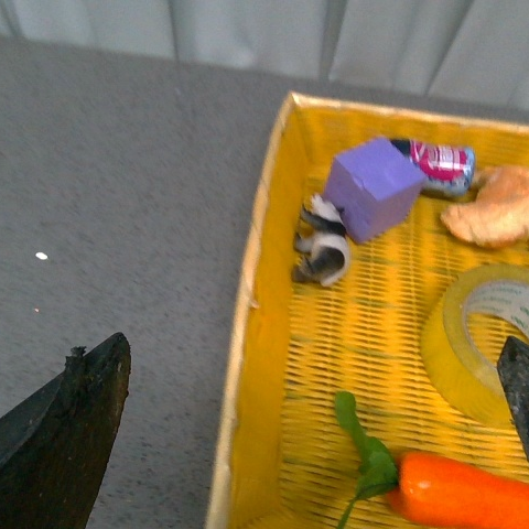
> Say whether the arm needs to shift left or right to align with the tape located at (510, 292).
right
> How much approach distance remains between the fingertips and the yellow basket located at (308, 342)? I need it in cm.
18.6
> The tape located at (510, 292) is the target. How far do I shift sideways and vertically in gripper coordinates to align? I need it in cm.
right by 17.2 and down by 11.2
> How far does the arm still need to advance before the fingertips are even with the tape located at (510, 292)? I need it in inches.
7.8
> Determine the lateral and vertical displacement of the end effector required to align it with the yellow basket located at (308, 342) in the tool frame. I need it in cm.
right by 2.0 and down by 14.9
